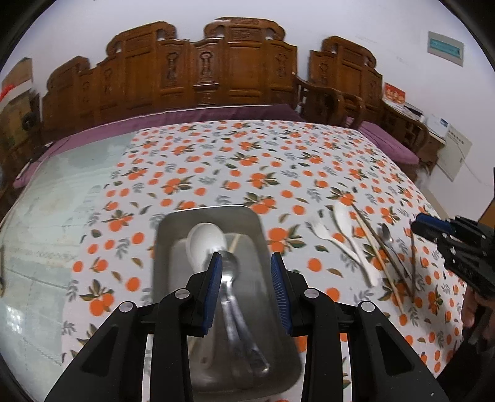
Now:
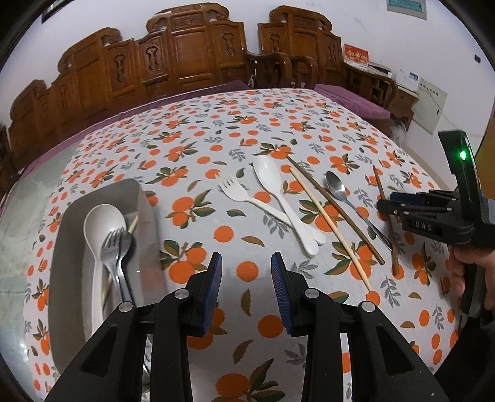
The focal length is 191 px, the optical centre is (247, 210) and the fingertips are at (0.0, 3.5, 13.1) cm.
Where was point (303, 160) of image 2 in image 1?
[362, 209]
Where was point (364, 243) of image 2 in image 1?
[401, 280]
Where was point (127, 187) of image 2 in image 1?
[237, 213]
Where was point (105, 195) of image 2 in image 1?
[208, 214]
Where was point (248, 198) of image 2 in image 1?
[329, 237]
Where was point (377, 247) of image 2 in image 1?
[408, 284]
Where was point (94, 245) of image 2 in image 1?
[198, 262]
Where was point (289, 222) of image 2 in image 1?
[359, 261]
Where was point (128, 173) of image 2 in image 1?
[210, 188]
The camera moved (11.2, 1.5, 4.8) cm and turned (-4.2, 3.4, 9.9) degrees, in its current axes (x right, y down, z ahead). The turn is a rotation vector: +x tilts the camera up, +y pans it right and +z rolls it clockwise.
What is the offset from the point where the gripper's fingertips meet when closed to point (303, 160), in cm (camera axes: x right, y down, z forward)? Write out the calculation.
Match in image 1: (362, 209)
Lens distortion: too large to triangulate
Estimated depth ≈ 28.3 cm
Right of the camera ≈ 8.8 cm
Down from the camera ≈ -7.8 cm
Offset = (right, down, depth) - fingertips = (8.8, -7.8, 28.3) - (0.0, 3.5, 13.1) = (8.8, -11.3, 15.2) cm
Would the fingertips close on that exact spot? no
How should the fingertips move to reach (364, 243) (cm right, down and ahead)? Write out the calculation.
Match in image 1: (401, 280)
Lens distortion: too large to triangulate
Estimated depth ≈ 18.7 cm
Right of the camera ≈ 13.5 cm
Down from the camera ≈ 3.8 cm
Offset = (right, down, depth) - fingertips = (13.5, 3.8, 18.7) - (0.0, 3.5, 13.1) = (13.5, 0.3, 5.6) cm
Would the fingertips close on that exact spot? no
